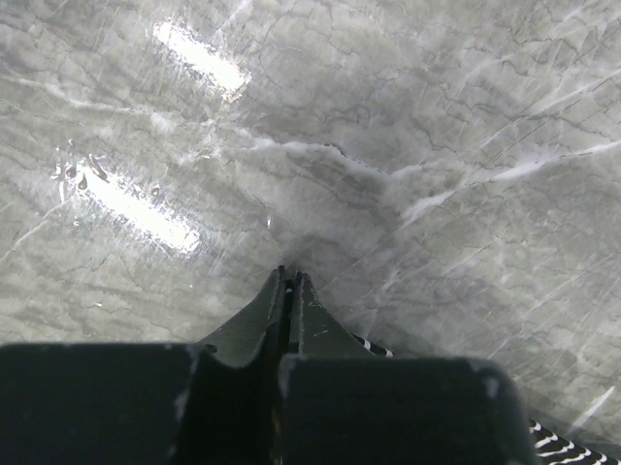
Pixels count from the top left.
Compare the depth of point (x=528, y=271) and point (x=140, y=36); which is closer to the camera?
Point (x=140, y=36).

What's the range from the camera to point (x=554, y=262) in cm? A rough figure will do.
16 centimetres.

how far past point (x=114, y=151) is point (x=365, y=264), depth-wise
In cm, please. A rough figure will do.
2 centimetres.

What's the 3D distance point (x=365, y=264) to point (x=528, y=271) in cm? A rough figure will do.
7 centimetres.

